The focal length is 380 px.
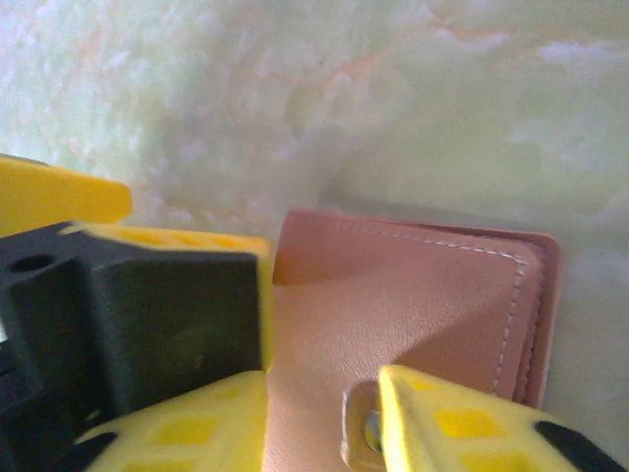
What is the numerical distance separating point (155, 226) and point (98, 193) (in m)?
0.029

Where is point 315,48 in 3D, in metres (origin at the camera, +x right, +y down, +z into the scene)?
(0.000, -0.069, 0.140)

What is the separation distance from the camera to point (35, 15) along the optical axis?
318 mm

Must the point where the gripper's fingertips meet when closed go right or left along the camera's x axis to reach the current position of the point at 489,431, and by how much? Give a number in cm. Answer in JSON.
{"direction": "right", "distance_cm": 2.8}

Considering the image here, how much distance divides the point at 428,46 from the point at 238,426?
0.372 feet

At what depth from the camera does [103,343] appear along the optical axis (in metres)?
0.063

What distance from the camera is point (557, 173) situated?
0.092 m

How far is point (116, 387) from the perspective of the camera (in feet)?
0.219

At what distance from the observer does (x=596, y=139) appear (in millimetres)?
89

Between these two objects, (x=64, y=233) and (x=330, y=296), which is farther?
(x=330, y=296)

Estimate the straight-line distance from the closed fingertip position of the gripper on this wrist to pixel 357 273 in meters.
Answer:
0.032

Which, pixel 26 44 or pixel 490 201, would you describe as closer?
pixel 490 201

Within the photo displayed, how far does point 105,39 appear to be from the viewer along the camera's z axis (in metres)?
0.239

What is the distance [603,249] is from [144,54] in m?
0.227

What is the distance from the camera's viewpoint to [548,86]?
0.095 metres

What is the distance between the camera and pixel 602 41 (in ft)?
0.296

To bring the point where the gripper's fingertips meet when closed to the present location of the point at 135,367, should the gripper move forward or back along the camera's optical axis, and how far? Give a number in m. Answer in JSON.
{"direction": "back", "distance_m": 0.027}

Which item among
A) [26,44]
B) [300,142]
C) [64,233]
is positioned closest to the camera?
[64,233]

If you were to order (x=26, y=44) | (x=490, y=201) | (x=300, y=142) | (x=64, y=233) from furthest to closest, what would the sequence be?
(x=26, y=44) > (x=300, y=142) > (x=490, y=201) > (x=64, y=233)

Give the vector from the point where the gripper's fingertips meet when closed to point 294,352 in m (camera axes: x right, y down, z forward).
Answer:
(-0.009, 0.000, 0.028)

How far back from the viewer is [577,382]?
3.36 inches

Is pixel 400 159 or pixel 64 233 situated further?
pixel 400 159

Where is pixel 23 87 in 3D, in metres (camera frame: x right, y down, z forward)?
(-0.247, -0.125, 0.317)

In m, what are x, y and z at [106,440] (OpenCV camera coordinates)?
(-0.035, 0.033, 0.062)

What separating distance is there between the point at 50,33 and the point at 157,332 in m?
0.338

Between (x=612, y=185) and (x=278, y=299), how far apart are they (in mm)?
94

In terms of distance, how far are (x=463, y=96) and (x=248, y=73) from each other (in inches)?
3.63
